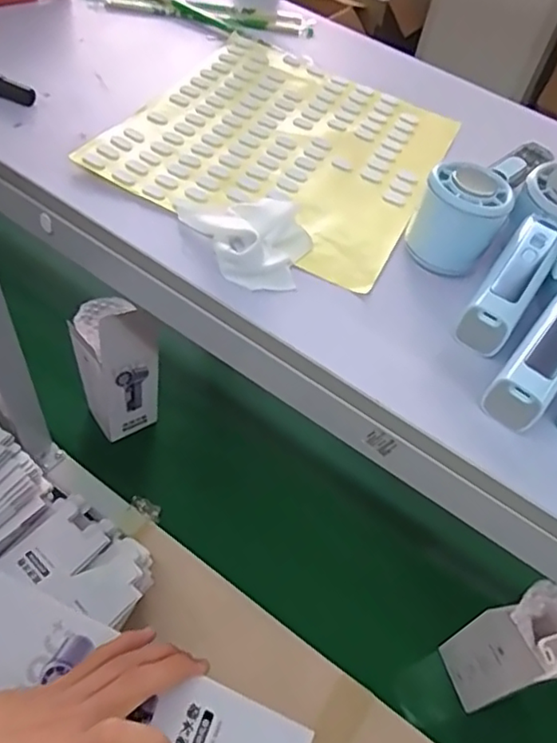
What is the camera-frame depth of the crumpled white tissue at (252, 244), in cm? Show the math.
Edge pixels: (177, 214), (295, 214)
Physical size across the view: about 8.2 cm
Size in pixels = 295 - 177 = 118 px
Focal length: about 610 px
Depth = focal length * physical size / size in pixels = 610 * 8.2 / 118 = 42.4 cm
